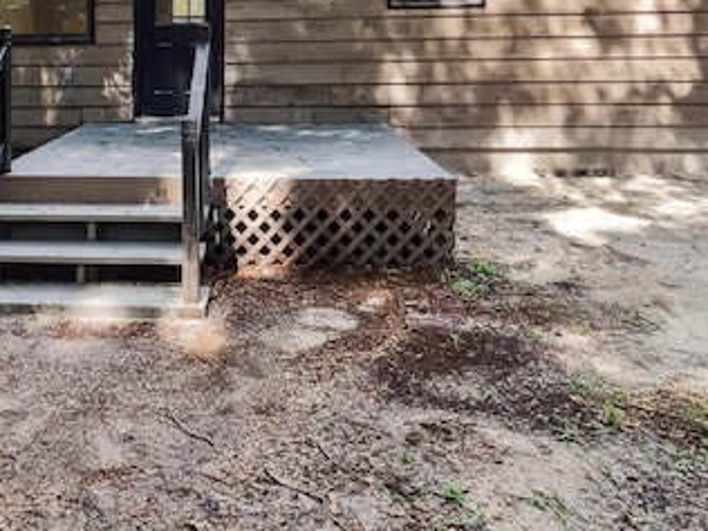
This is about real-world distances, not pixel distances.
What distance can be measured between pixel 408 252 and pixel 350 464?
2.20 m

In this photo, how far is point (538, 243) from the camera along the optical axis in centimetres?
524

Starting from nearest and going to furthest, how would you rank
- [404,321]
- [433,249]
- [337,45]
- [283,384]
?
[283,384], [404,321], [433,249], [337,45]

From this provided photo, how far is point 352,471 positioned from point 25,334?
171cm

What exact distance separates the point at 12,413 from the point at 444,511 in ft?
4.74

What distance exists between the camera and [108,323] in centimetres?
350

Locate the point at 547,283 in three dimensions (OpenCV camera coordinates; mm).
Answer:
(974, 81, 4381)

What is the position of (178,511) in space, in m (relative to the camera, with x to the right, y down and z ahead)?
(-0.47, 0.66, 2.10)

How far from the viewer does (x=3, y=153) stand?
418 cm

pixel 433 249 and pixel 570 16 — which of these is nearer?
pixel 433 249

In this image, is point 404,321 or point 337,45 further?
point 337,45

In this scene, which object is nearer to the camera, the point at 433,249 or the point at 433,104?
the point at 433,249

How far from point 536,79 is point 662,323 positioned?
4031 millimetres

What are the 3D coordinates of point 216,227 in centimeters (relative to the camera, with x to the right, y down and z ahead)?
(-77, -21, 434)

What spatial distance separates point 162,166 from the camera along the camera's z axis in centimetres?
438

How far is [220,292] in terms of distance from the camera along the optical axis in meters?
3.99

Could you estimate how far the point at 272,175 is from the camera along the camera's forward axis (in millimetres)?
4306

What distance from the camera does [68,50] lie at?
7.07m

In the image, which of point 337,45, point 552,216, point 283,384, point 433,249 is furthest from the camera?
point 337,45

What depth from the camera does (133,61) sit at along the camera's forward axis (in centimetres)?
710

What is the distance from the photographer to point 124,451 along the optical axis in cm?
239

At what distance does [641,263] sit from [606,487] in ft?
8.79

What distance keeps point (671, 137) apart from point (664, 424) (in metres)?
5.29
